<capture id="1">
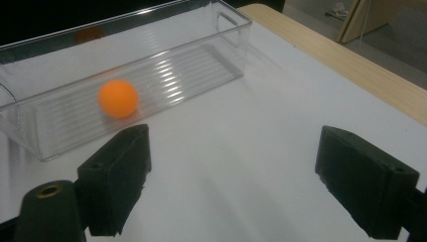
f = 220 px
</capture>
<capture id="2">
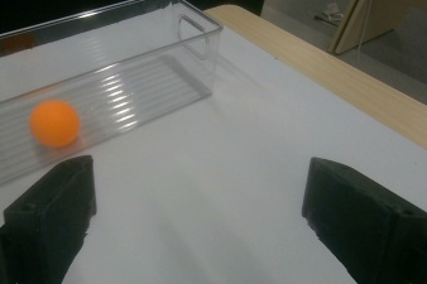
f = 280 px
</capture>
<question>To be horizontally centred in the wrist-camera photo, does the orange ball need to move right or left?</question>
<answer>right</answer>
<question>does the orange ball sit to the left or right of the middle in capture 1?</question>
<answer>left</answer>
